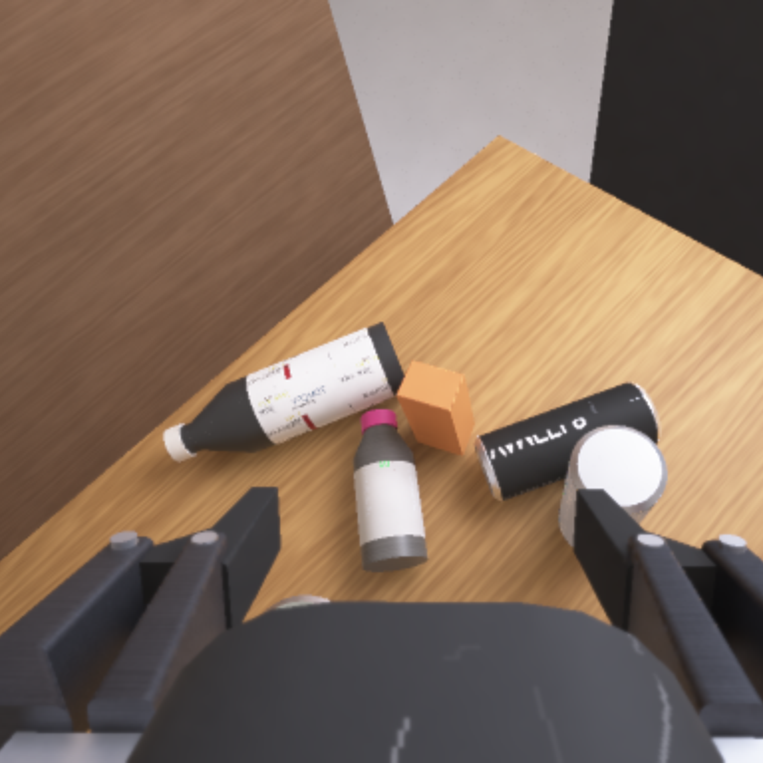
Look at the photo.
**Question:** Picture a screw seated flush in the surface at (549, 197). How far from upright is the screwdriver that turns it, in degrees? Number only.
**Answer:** 0

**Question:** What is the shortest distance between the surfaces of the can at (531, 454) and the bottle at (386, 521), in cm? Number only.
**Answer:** 5.0

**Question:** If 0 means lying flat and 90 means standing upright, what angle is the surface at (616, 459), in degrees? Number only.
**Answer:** 0

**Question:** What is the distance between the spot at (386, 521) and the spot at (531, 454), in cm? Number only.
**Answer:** 11.7

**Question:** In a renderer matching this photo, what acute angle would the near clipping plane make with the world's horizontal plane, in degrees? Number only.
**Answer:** 30

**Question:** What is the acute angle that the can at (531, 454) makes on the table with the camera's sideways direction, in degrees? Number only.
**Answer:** 16

